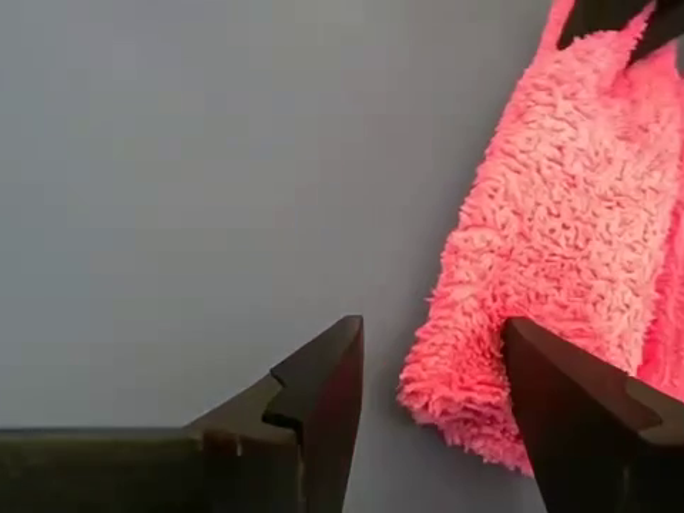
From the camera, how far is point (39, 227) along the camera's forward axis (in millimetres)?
146

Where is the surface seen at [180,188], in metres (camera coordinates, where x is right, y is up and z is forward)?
(-0.051, 0.022, 0.152)

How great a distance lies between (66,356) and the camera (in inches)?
5.06

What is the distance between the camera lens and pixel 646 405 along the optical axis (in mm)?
60

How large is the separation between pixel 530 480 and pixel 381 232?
8.1 centimetres

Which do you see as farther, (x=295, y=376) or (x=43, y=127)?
(x=43, y=127)

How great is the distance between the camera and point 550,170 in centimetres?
12.1

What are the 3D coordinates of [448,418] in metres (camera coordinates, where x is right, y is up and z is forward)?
(0.025, -0.039, 0.108)

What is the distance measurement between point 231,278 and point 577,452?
0.101 meters

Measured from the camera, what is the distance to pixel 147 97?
0.555ft

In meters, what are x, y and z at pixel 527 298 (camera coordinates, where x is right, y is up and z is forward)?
(0.047, -0.011, 0.112)

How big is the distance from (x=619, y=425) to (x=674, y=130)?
0.372 feet

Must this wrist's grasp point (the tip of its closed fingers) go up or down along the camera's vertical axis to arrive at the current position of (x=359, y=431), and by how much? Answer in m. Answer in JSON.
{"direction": "down", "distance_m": 0.026}

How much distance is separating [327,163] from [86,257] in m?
0.078

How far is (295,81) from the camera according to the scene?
17.3cm

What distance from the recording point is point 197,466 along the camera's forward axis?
35 mm

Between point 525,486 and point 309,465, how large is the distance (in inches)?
3.12

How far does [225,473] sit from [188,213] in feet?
0.392

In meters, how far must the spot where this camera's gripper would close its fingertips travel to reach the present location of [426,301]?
0.029

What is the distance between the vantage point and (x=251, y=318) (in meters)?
0.133

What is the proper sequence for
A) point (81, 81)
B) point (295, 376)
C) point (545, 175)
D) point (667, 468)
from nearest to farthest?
point (667, 468), point (295, 376), point (545, 175), point (81, 81)

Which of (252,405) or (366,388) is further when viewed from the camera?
(366,388)

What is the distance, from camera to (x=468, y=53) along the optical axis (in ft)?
0.593

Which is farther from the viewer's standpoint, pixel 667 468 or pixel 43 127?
pixel 43 127

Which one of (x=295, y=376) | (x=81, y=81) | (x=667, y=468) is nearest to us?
(x=667, y=468)

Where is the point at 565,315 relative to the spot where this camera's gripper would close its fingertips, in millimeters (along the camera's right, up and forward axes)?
(34, 4, 3)

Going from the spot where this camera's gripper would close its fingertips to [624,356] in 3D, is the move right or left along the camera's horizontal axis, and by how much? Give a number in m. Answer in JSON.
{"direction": "right", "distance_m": 0.048}
